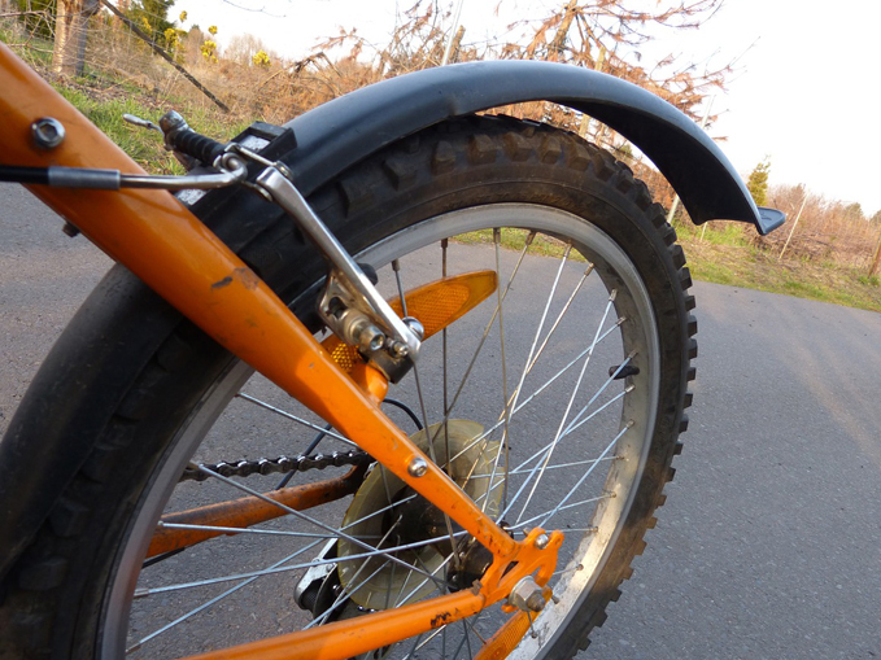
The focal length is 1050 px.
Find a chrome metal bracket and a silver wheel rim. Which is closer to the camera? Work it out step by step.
Chrome metal bracket: pixel (344, 283), depth ≈ 47.6 cm
Silver wheel rim: pixel (618, 441), depth ≈ 70.4 cm
Compare the depths: 47.6 < 70.4
Closer: chrome metal bracket
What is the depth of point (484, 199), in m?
0.54
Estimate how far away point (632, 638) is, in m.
0.85
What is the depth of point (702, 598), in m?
0.93
